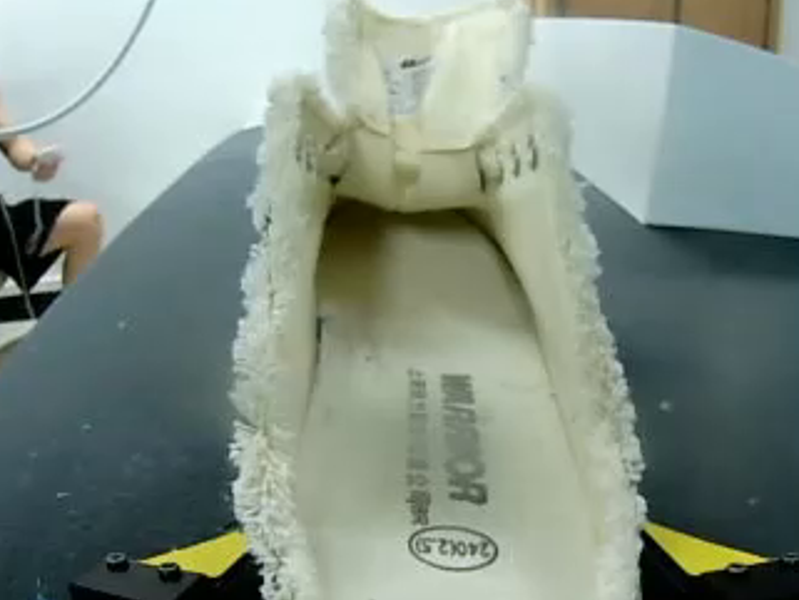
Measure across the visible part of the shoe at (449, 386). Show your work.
True size ≈ 7.5 cm
Opposite edges: (229, 398), (624, 378)
Apparent size = √((624 - 229)² + (398 - 378)²) = 396 px
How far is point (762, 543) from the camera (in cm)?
13.1
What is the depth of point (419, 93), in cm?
16.6
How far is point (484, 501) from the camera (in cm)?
10.7
